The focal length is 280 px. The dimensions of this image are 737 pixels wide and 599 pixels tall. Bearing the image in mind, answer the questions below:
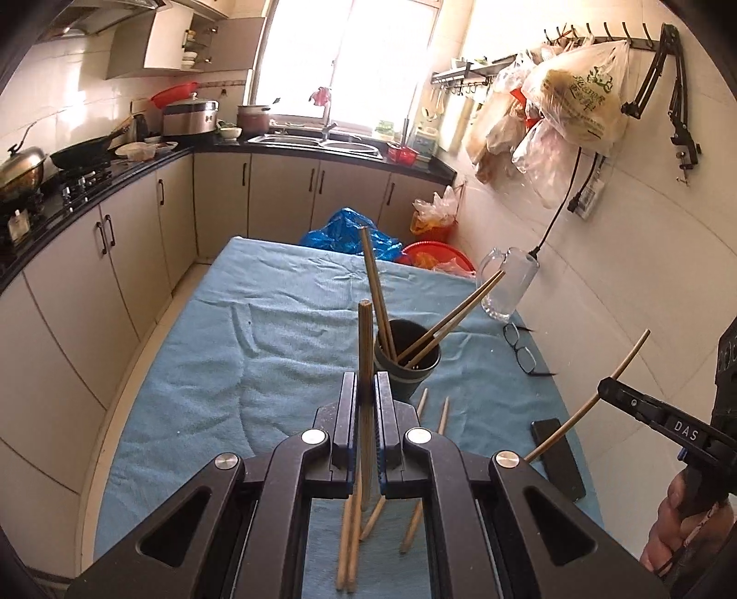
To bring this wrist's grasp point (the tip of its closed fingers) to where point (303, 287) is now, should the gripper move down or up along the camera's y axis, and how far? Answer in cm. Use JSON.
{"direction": "up", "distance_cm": 7.1}

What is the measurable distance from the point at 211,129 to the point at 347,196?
35.24 inches

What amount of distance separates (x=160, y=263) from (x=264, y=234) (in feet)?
2.036

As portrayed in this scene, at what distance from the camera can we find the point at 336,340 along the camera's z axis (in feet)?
1.432

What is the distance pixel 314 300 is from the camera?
49.5 cm

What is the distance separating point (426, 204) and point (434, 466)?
1363mm

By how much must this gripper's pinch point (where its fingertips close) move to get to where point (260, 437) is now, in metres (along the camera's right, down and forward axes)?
(-0.123, 0.117, 0.157)

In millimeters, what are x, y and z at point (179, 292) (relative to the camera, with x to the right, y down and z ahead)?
(-1071, -86, 1373)

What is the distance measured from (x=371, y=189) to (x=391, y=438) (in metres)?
1.469

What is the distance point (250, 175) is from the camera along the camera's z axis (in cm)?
128.6

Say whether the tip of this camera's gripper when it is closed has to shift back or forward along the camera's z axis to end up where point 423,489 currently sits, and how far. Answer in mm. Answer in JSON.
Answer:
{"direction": "back", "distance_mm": 65}

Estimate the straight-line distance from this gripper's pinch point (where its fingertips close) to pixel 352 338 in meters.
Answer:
0.318

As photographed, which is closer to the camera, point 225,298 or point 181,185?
point 225,298

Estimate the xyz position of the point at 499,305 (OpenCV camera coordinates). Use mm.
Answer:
(295, -4, 583)

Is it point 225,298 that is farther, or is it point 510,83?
point 510,83

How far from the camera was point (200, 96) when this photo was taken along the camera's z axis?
127.6 centimetres

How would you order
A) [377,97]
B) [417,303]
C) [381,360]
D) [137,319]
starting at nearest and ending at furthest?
[381,360], [417,303], [137,319], [377,97]

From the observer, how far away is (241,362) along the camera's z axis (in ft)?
1.176

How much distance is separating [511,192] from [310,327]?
2.840 feet

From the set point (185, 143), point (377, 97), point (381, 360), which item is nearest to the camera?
point (381, 360)

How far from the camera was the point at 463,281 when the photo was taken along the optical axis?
680 millimetres

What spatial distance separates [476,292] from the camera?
317mm

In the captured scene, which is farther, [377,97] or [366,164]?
[377,97]

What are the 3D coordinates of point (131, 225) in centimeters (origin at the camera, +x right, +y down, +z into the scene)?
(-94.0, -32.8, 80.4)

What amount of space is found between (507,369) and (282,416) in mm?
397

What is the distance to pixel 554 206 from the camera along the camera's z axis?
2.008 ft

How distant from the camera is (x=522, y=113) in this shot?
0.638m
